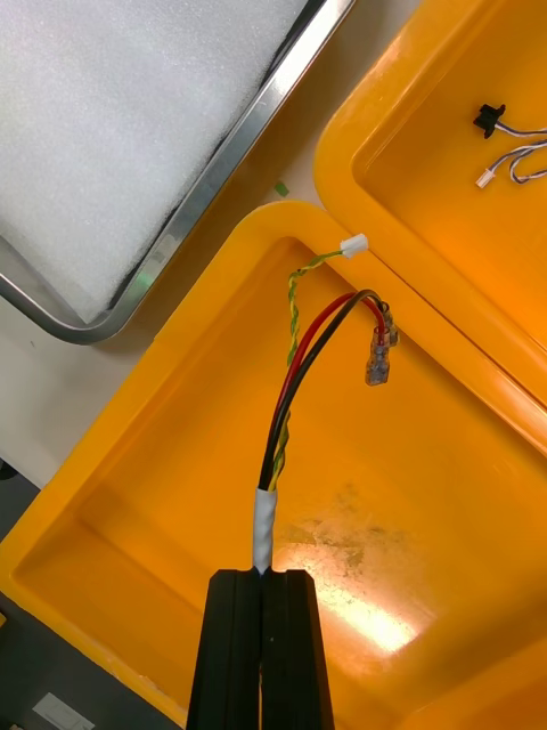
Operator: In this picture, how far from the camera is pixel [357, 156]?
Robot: Roughly 17.1 cm
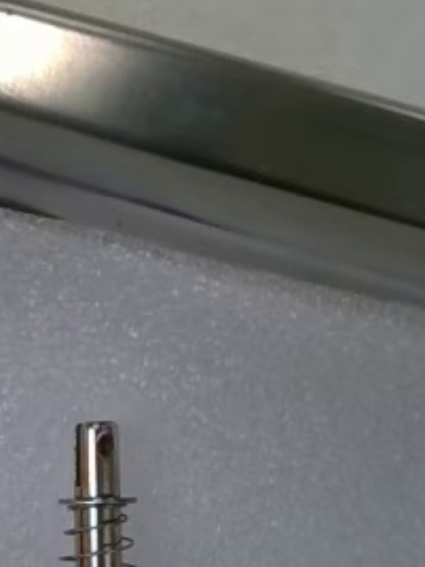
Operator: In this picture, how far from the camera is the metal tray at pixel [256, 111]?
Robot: Roughly 9.1 cm
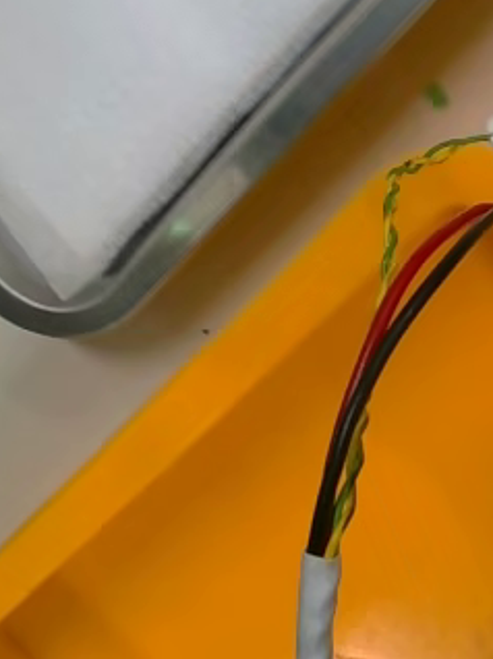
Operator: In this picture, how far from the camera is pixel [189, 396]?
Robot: Roughly 22.0 cm
